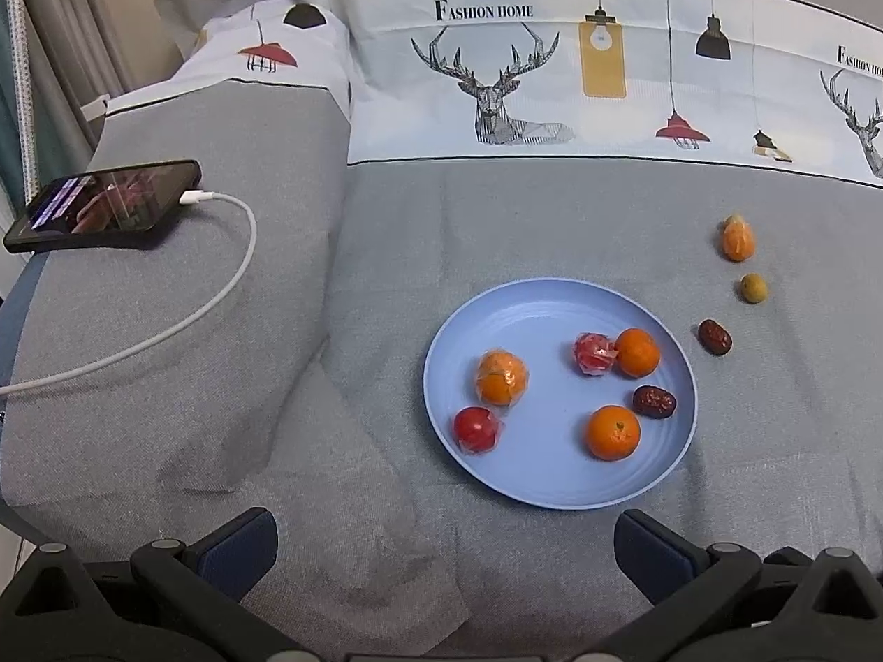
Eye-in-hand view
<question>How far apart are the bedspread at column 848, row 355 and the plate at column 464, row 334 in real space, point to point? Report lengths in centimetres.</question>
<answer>approx 36.4 centimetres</answer>
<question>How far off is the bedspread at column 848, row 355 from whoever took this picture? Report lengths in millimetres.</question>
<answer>Around 386 millimetres.</answer>
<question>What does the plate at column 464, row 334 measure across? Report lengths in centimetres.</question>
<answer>The plate at column 464, row 334: about 20.1 centimetres.</answer>
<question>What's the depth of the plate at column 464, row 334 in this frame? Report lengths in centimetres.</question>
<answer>The depth is 40.3 centimetres.</answer>
